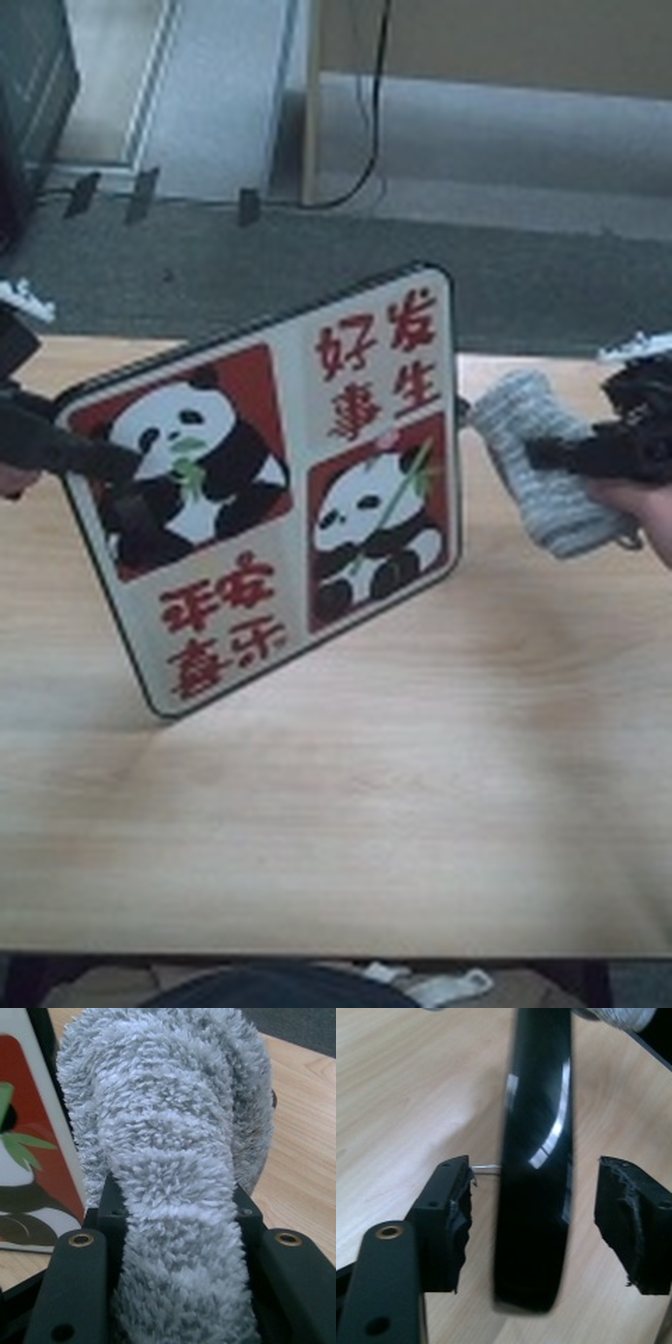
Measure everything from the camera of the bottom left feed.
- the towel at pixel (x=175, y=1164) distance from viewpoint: 0.076 m
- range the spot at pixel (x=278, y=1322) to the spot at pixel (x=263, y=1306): 0.006 m
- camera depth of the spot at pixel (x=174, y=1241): 0.071 m
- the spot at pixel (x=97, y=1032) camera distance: 0.085 m
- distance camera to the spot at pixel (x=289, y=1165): 0.267 m
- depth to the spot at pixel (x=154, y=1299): 0.069 m
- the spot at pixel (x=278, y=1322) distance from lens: 0.064 m
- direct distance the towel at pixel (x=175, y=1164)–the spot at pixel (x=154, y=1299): 0.032 m
